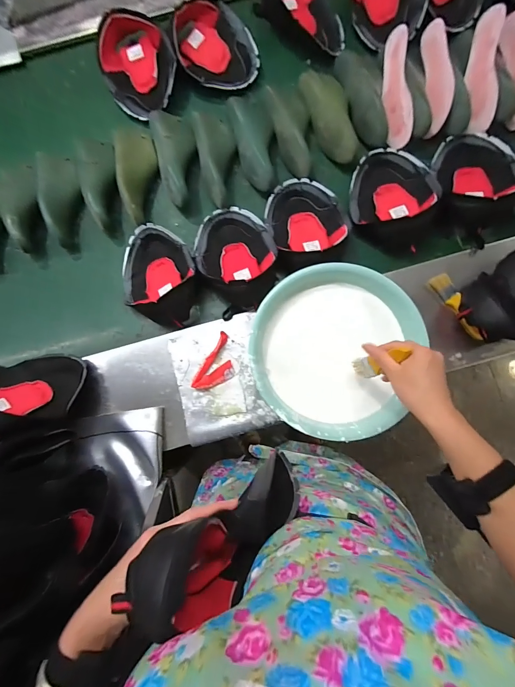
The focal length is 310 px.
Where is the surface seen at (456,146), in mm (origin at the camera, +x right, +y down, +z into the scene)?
(446, -441, 704)

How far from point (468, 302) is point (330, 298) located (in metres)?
0.260

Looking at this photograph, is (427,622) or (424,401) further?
(424,401)

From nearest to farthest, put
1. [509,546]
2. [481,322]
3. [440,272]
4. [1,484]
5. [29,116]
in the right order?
[509,546]
[1,484]
[481,322]
[440,272]
[29,116]

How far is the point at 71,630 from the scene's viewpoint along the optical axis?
0.948 feet

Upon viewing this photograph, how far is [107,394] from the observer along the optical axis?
0.684 m

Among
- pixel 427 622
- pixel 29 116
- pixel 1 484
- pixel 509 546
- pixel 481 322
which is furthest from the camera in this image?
pixel 29 116

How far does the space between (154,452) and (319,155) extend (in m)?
0.768

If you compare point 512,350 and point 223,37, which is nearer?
point 512,350

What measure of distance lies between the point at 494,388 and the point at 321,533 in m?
1.466

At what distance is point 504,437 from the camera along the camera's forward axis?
137.5 cm

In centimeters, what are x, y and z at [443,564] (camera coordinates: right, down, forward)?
(73.0, 87.1, 123.7)

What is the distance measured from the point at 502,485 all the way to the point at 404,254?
0.514 meters

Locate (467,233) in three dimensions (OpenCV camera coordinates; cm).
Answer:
(46.1, -24.3, 69.1)

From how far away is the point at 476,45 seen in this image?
2.252ft

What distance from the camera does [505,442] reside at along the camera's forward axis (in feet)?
4.466

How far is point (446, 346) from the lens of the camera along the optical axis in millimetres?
707

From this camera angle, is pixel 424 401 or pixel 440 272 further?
pixel 440 272

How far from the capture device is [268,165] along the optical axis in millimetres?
677

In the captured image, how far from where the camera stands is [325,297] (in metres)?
0.648

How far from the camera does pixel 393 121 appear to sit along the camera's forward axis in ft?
2.336

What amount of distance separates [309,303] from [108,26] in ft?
2.493
